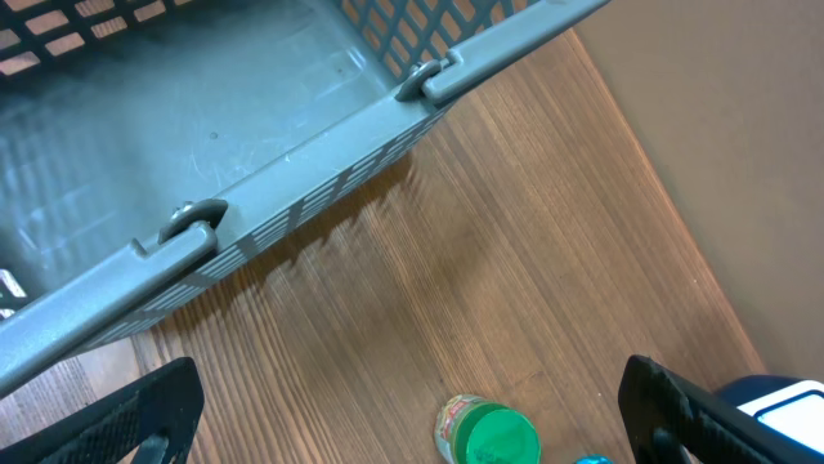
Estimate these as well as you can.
**With respect to the image's vertical axis, is the grey plastic basket @ (x=236, y=107) displaced down or up from the green lid?
1: down
2: up**
2

**Going by the image alone, is the green lid on the right or the left of the grey plastic basket @ (x=236, y=107)?
1: right
2: left**
1

